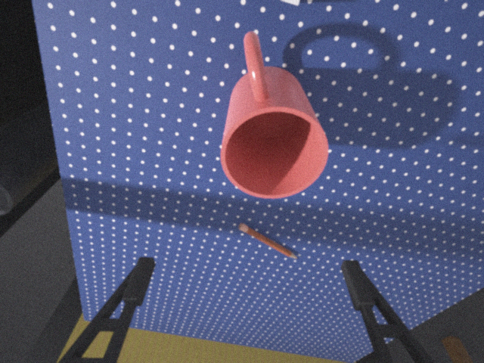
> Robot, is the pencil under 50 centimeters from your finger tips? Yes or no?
yes
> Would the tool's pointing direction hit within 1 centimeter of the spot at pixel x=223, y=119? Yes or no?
no
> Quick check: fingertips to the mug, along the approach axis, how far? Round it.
17 centimeters
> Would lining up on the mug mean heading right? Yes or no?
yes
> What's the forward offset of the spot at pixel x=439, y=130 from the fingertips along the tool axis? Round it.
17 centimeters
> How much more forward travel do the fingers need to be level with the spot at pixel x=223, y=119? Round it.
17 centimeters
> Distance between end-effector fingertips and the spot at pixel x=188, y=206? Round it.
23 centimeters
